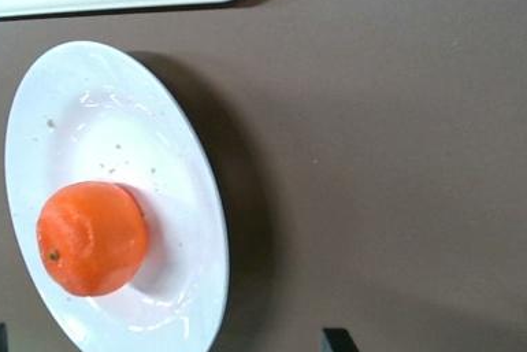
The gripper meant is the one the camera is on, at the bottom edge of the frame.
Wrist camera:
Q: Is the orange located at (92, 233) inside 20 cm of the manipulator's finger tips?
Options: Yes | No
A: Yes
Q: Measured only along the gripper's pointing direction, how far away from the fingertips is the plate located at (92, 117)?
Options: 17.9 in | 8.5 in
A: 8.5 in
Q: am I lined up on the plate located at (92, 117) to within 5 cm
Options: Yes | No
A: No
